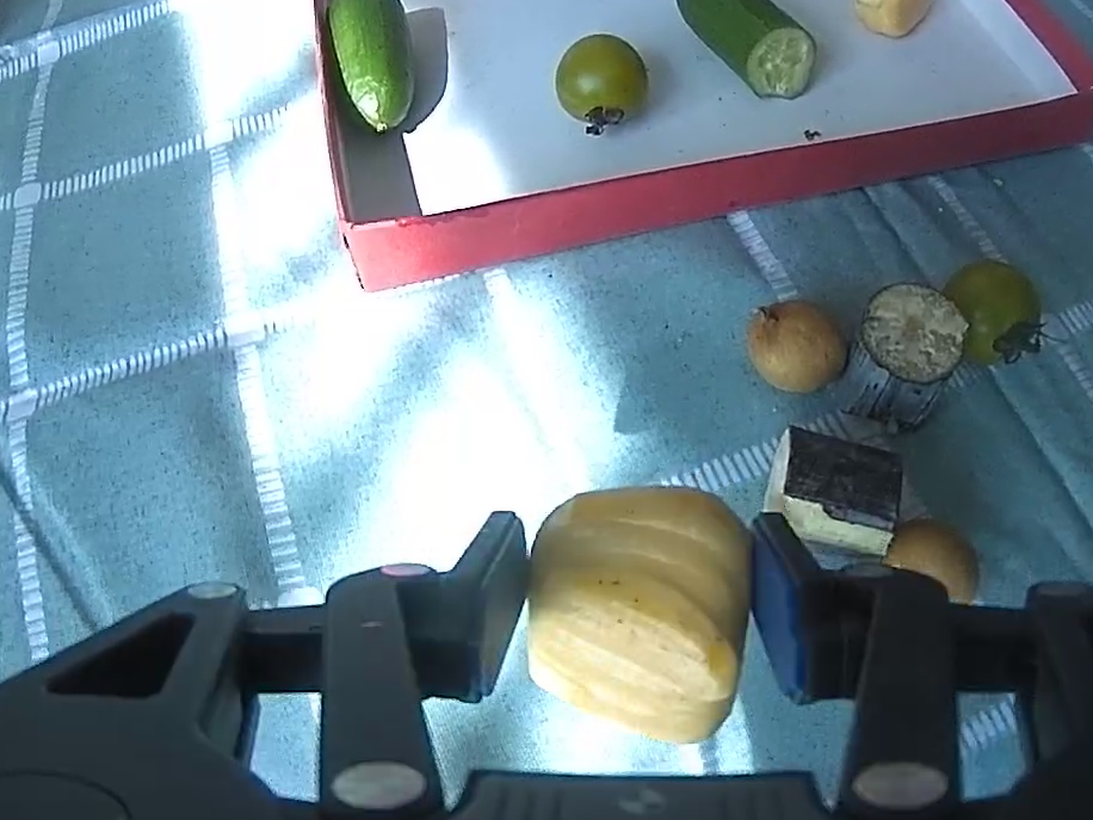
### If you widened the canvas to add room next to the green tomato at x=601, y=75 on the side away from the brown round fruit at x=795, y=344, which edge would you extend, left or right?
Left.

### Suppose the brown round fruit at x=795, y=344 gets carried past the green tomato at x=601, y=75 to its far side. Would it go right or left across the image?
Left.

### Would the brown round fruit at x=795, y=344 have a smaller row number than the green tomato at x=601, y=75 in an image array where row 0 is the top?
No.

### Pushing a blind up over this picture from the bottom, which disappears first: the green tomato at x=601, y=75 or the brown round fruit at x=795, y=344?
The brown round fruit.

